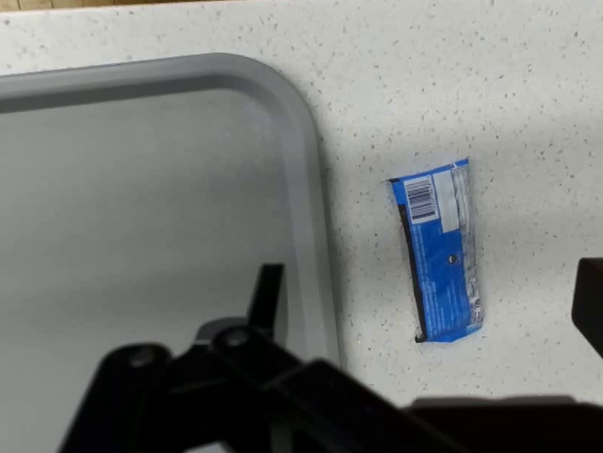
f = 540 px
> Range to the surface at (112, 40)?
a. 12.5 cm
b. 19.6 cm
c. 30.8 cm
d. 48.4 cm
c. 30.8 cm
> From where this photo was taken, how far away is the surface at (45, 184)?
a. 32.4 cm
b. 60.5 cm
a. 32.4 cm
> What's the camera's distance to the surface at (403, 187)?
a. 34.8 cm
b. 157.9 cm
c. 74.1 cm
a. 34.8 cm
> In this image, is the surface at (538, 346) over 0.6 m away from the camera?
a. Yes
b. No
b. No
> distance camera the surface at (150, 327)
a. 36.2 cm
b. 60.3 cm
a. 36.2 cm
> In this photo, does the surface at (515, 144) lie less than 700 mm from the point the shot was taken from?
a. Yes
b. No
a. Yes
